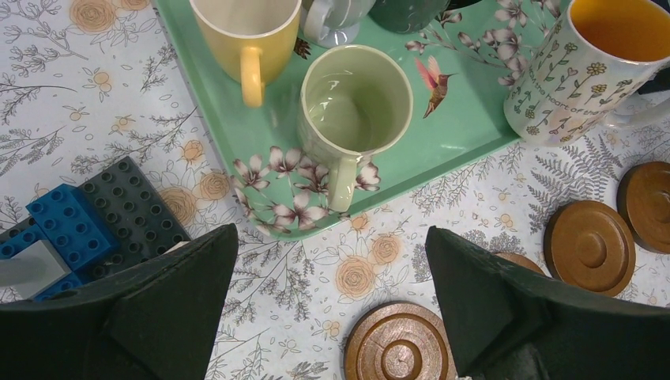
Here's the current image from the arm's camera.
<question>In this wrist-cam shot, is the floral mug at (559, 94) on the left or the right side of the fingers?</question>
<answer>Relative to my fingers, the floral mug at (559, 94) is on my right.</answer>
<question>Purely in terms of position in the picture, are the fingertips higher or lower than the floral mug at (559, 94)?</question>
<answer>In the picture, the fingertips appear lower than the floral mug at (559, 94).</answer>
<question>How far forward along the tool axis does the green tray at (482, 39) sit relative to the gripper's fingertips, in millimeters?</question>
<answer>In the pointing direction, the distance still to close between the jaws and the green tray at (482, 39) is 307 millimeters.</answer>
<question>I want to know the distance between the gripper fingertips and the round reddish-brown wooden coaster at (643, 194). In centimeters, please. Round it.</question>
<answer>The straight-line distance between the gripper tips and the round reddish-brown wooden coaster at (643, 194) is 44 centimeters.</answer>
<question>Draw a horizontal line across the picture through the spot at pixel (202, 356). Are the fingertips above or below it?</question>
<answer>In the picture, the fingertips are above the spot at pixel (202, 356).</answer>
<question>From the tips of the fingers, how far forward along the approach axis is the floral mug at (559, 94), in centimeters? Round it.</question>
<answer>Moving straight along its axis, the tool tip reaches the level of the floral mug at (559, 94) after 18 centimeters.</answer>
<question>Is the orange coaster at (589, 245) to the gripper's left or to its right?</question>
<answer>The side of the gripper that the orange coaster at (589, 245) is on is the right.</answer>
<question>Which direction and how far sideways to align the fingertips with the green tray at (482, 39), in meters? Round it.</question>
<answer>The arm's lateral step to align the jaws with the green tray at (482, 39) is 0.17 meters right.</answer>
